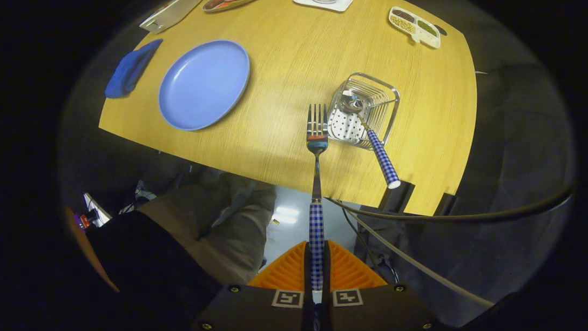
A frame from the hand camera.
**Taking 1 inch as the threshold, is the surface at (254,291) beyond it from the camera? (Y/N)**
Y.

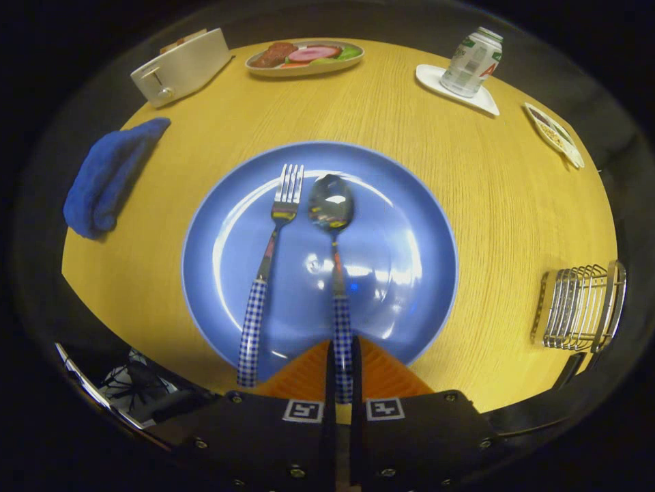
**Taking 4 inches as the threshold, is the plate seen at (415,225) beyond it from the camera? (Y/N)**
Y.

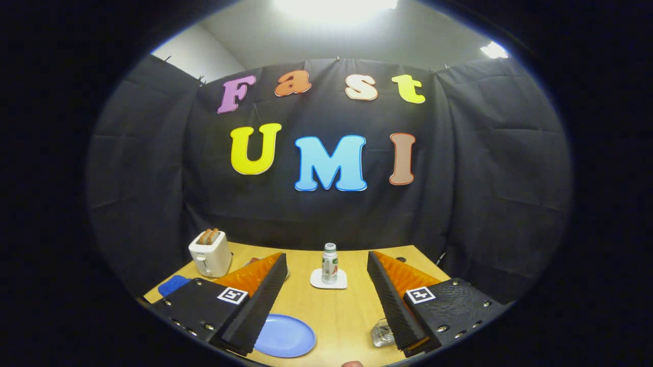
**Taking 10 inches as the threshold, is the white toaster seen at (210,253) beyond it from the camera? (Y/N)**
Y.

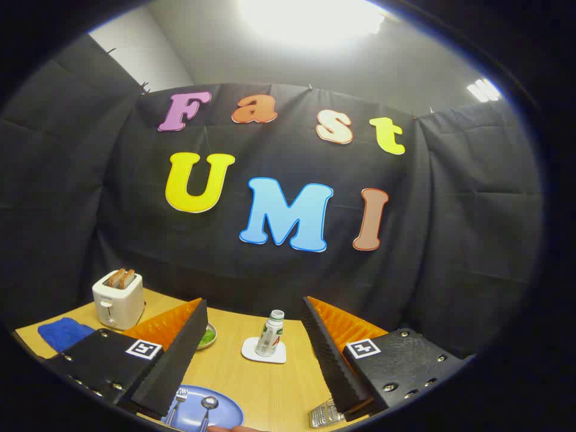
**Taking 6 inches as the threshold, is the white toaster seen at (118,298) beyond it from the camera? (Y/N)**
Y.

